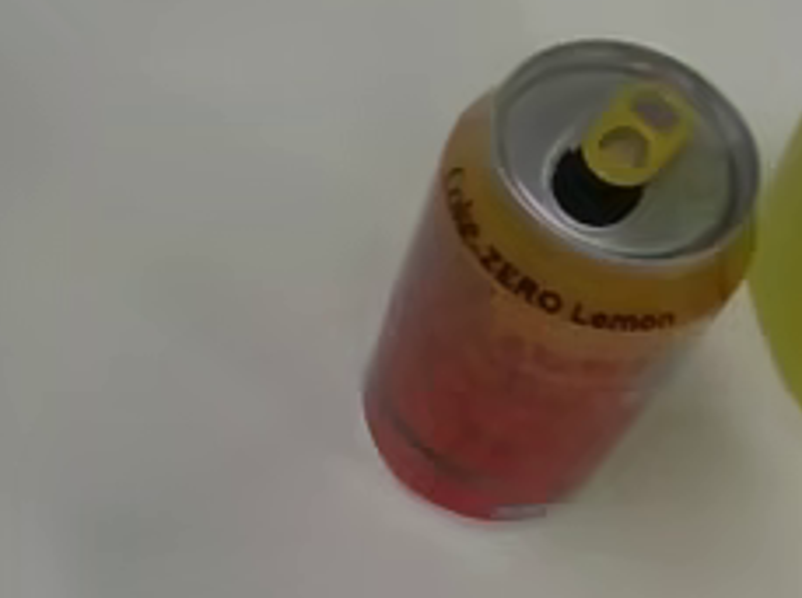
Range to the can at pixel (579, 229)?
Answer:
Roughly 10.3 in
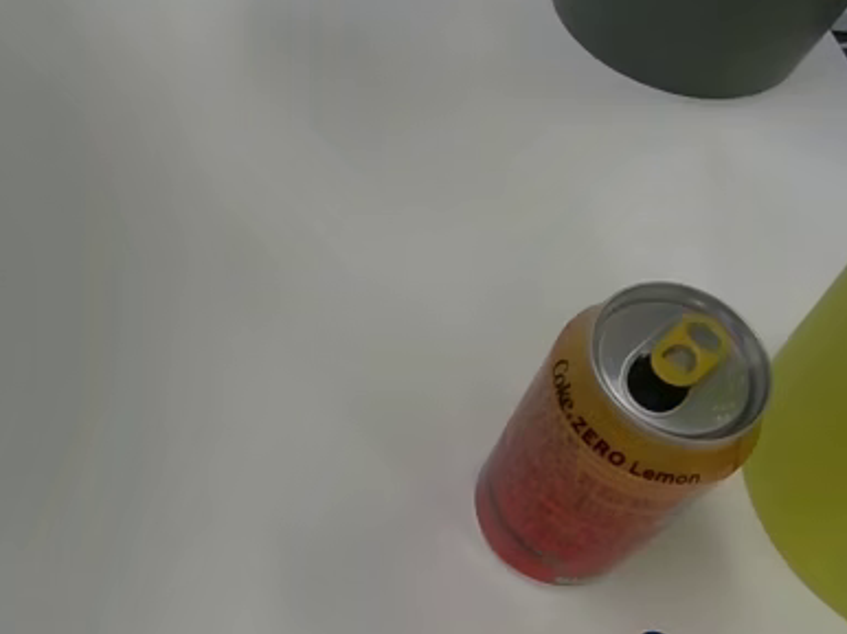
Range to the can at pixel (637, 406)?
Answer:
Roughly 9.5 in
